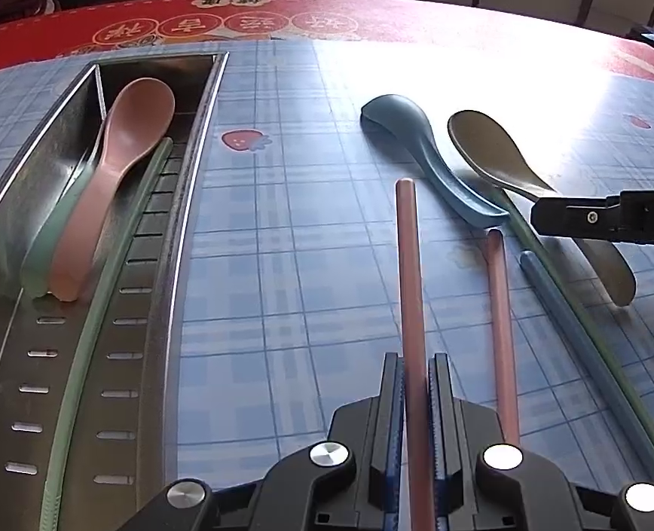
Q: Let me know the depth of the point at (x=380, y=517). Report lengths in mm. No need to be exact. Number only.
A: 67
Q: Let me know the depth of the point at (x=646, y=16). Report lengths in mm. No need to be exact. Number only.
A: 1231
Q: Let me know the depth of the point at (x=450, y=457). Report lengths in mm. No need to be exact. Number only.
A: 77
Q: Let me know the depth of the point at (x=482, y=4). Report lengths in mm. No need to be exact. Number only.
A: 1210
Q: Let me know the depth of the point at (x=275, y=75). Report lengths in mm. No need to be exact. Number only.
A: 334
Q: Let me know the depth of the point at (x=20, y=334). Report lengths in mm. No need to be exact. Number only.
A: 160
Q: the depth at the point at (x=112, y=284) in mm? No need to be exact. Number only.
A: 181
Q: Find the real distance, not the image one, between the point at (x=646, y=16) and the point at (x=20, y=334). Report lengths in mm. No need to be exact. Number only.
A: 1919
